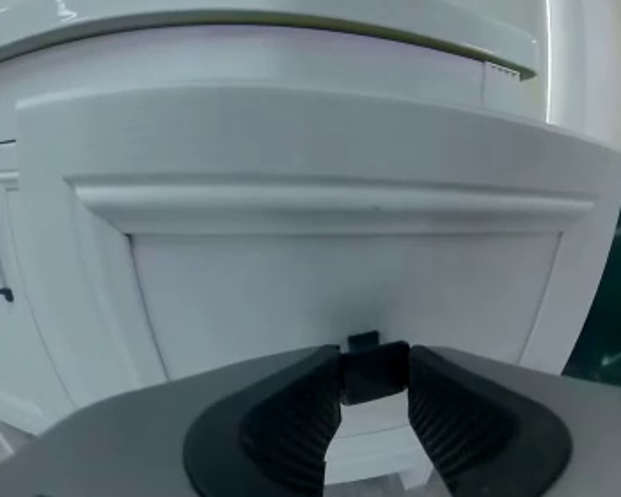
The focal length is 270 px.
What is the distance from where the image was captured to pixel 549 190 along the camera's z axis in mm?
87

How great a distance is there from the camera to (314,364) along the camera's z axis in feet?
0.292

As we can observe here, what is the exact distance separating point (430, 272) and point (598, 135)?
1.303 m

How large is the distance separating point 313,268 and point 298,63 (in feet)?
0.644

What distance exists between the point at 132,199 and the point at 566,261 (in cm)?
19.3

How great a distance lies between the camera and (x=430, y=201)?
0.089 m

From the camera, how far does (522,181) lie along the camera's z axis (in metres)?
0.086

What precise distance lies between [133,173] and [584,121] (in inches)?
51.13

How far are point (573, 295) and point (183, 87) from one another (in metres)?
0.205

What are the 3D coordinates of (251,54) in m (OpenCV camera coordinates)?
(-0.058, -0.164, 0.199)

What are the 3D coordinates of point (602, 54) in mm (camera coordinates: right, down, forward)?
(1165, -801, 511)

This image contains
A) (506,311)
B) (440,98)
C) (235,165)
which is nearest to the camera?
(235,165)

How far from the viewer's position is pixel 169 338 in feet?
0.369

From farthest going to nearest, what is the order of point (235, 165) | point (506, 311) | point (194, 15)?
point (194, 15) → point (506, 311) → point (235, 165)

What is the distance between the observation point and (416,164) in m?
0.085

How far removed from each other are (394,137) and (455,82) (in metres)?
0.211

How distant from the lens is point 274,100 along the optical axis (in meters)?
0.075

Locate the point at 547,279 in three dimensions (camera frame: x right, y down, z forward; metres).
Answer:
(0.118, 0.019, 0.103)

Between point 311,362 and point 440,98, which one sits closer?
point 311,362

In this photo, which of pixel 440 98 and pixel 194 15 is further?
pixel 440 98

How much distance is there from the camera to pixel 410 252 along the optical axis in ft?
0.323

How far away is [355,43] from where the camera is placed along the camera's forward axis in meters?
0.197

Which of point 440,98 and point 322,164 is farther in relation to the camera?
point 440,98
